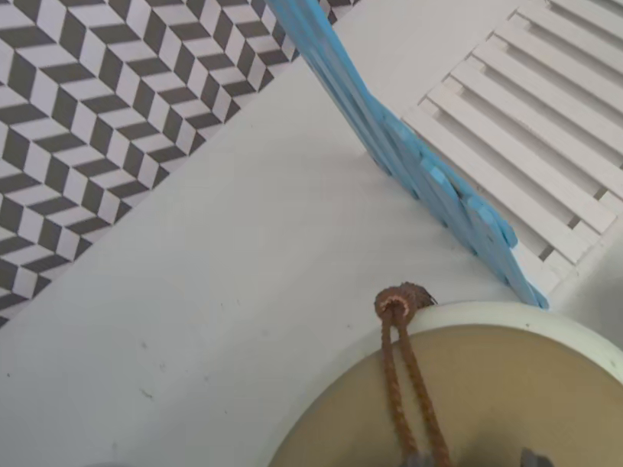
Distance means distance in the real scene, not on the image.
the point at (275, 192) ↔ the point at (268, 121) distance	88mm
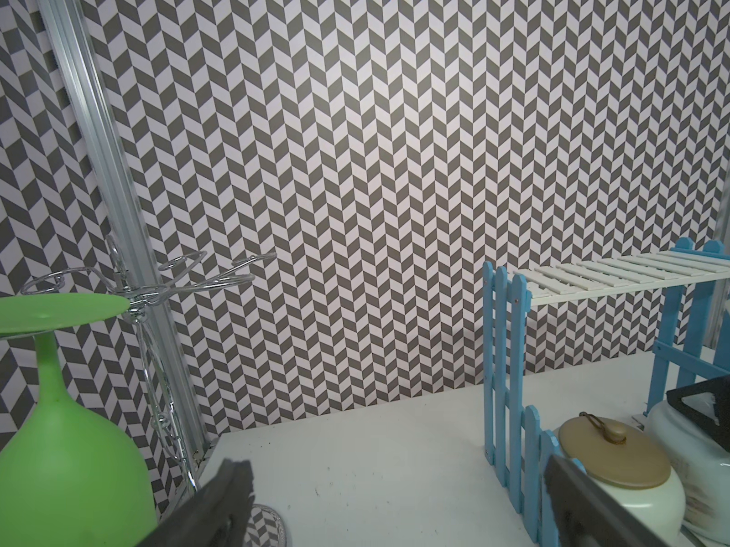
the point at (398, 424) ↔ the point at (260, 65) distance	622mm
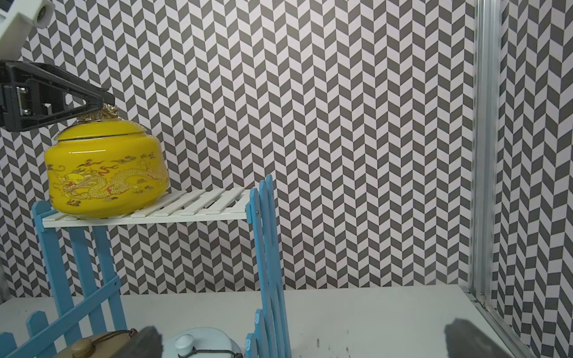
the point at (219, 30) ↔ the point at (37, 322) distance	543mm
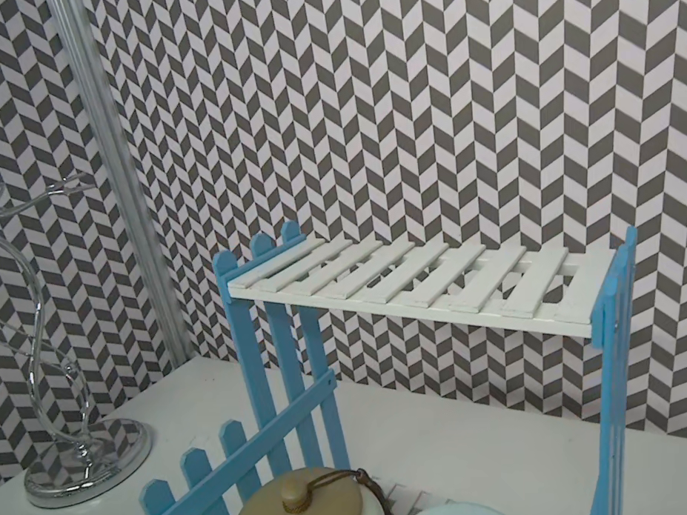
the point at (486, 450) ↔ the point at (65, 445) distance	565mm
